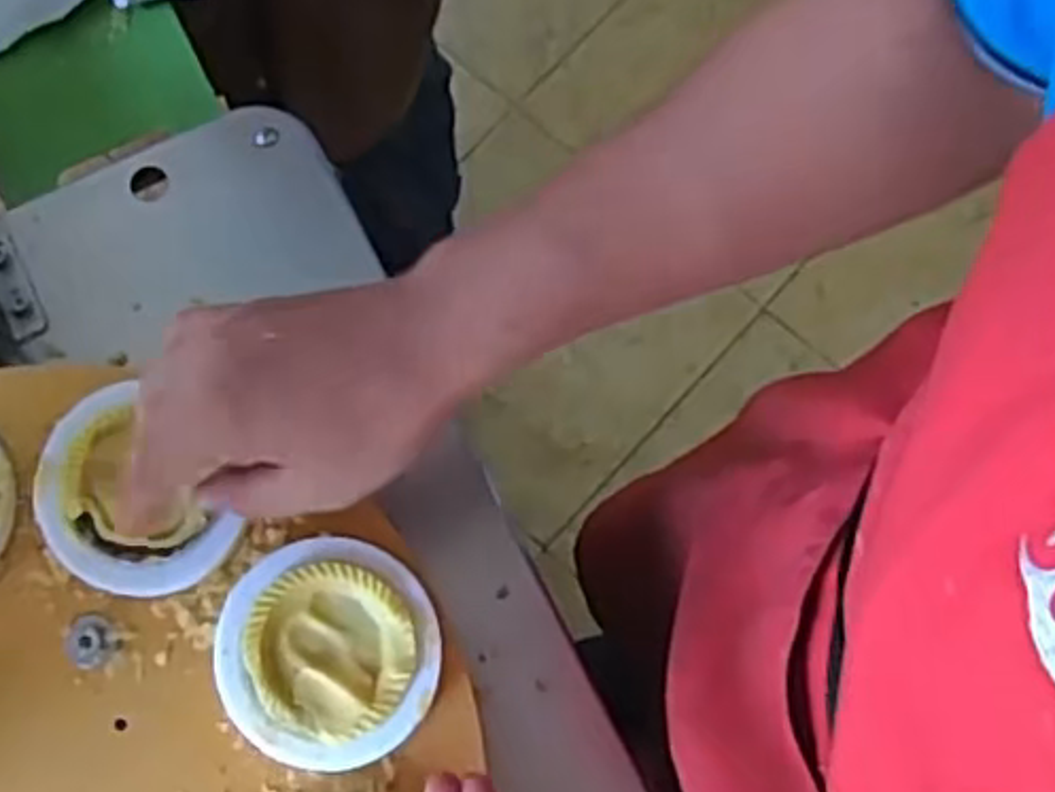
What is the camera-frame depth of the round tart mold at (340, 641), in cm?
54.9
